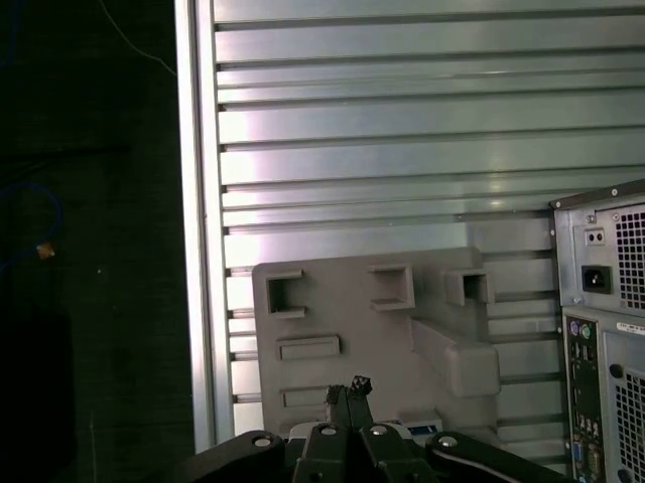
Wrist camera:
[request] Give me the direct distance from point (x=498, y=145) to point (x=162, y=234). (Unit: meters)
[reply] roughly 1.058 meters
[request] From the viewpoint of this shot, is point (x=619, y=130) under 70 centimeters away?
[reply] yes
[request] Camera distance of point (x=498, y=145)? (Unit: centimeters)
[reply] It's about 38.6 centimeters away.
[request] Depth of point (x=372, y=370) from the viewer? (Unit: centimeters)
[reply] Estimated at 37.0 centimeters.
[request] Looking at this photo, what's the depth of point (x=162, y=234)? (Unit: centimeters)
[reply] Depth: 121.4 centimeters.
